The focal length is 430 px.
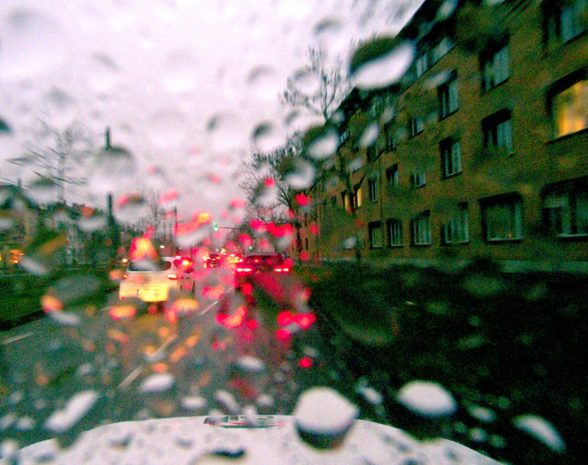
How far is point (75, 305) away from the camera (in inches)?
501

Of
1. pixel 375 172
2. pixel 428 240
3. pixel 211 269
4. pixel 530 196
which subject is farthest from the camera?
pixel 375 172

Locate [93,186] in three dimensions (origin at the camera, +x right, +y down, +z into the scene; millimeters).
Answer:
(-8370, -1889, 16955)

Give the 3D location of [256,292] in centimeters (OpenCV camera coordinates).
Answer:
(-122, 184, 1313)

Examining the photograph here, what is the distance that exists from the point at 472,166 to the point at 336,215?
23.5 meters

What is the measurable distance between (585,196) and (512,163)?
3.40m

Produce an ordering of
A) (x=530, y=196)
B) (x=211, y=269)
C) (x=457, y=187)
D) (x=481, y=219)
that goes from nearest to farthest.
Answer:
1. (x=211, y=269)
2. (x=530, y=196)
3. (x=481, y=219)
4. (x=457, y=187)

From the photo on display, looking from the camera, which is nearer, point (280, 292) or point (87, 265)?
point (280, 292)

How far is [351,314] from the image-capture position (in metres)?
9.76

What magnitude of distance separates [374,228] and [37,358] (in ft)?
105

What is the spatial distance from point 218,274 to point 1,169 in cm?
1289

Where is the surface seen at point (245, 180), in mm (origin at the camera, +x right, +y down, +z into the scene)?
(-3602, -3605, 30417)

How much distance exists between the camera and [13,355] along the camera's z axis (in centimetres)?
612

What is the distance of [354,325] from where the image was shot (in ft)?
27.1

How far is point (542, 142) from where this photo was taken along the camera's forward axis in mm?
17714

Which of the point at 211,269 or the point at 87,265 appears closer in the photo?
the point at 211,269

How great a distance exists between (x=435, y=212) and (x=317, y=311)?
1663 centimetres

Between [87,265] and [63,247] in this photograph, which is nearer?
[63,247]

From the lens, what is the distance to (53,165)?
16.5 m

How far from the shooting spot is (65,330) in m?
8.15

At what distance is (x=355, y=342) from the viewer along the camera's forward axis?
6936 mm

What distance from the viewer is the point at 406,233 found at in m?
28.6

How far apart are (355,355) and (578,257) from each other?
1315 cm
